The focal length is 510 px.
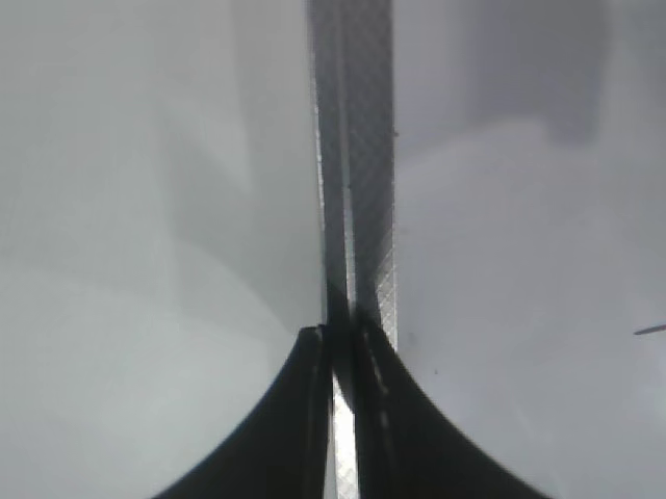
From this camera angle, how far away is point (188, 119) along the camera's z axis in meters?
0.128

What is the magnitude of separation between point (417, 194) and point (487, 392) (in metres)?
0.064

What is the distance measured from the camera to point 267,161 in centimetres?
13.3

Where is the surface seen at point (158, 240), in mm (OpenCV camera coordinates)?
(-47, 2, 137)

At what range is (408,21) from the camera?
115 millimetres

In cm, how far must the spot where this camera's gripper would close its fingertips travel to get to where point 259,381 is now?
4.1

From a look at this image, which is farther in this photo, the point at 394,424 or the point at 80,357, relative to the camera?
the point at 80,357

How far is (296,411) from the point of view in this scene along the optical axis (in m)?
0.082

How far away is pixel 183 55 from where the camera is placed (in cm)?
12.4

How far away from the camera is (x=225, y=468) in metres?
0.067

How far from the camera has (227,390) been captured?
15.2cm

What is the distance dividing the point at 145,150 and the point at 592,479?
0.165m

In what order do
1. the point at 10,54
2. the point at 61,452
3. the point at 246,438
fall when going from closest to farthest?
the point at 246,438, the point at 10,54, the point at 61,452

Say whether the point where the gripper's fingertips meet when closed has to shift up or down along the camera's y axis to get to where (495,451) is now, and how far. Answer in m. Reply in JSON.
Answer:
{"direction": "down", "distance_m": 0.031}

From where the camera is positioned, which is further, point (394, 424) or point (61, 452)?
point (61, 452)

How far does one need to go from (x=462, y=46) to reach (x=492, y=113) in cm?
1.7

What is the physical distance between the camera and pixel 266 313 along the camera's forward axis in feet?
0.477

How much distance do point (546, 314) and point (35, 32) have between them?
5.80 inches

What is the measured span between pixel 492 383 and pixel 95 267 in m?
0.115

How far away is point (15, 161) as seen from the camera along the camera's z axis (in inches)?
5.08

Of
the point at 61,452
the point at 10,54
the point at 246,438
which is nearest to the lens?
the point at 246,438

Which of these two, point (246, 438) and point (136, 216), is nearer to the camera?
point (246, 438)

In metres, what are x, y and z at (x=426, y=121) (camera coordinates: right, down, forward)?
(0.022, -0.026, 0.121)

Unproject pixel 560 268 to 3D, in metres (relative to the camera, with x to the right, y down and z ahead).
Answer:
(0.061, 0.010, 0.138)

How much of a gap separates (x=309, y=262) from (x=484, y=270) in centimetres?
4.7

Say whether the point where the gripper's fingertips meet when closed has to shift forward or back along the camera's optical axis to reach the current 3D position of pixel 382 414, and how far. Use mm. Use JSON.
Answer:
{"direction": "back", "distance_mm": 39}

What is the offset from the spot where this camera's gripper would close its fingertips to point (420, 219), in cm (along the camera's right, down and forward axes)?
(2.0, -3.9, 1.0)
